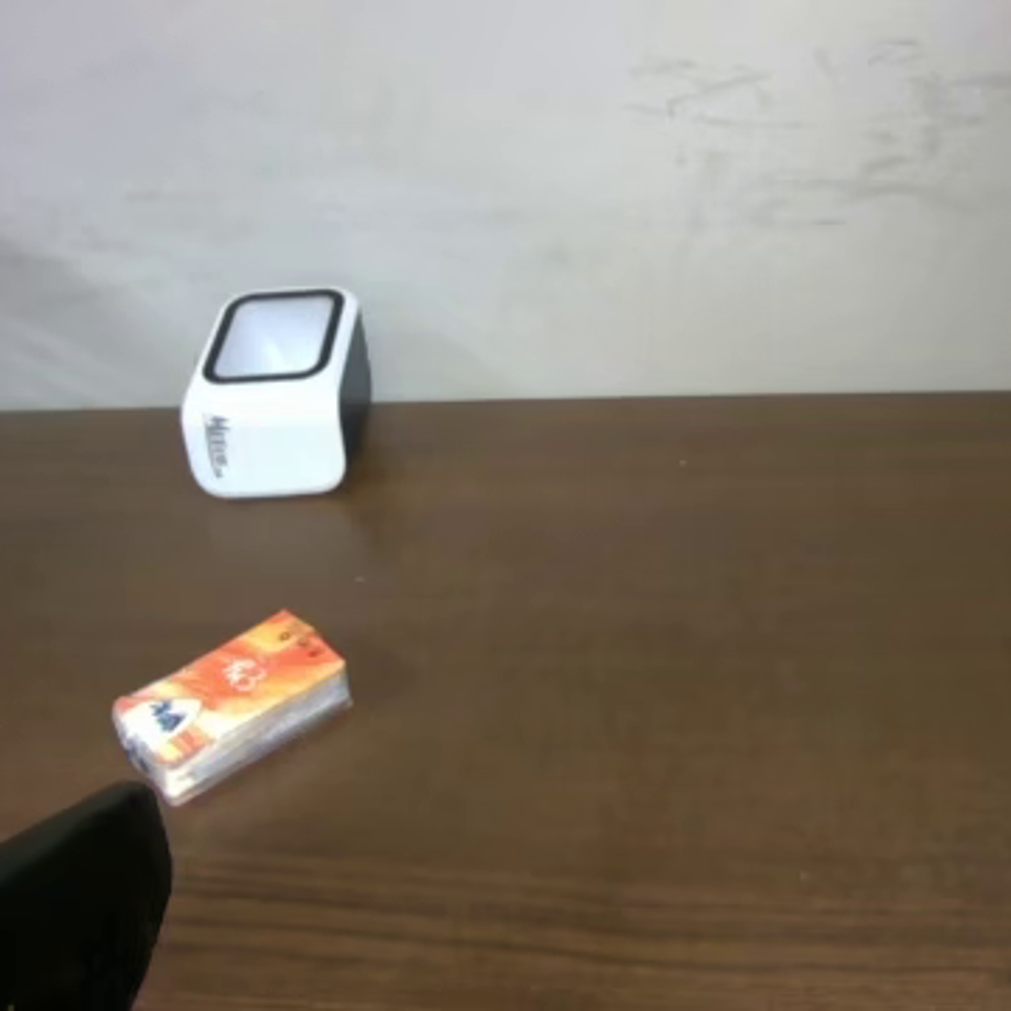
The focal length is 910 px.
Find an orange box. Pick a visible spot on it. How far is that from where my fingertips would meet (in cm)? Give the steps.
Where the fingertips would meet: at (610, 836), depth ≈ 9.5 cm
Orange box: at (234, 700), depth ≈ 33.6 cm
Ahead = object depth - fingertip depth = 33.6 - 9.5 = 24.1 cm
Right of the fingertips ≈ -14.0 cm
Down from the fingertips ≈ 3.9 cm
Distance = sqrt(ahead^2 + right^2 + down^2) = sqrt(24.1^2 + (-14.0)^2 + 3.9^2) = 28.1 cm
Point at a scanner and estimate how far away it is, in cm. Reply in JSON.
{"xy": [273, 394], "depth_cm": 50.9}
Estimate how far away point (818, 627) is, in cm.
39.8
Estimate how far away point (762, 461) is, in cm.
54.0
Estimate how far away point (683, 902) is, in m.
0.281
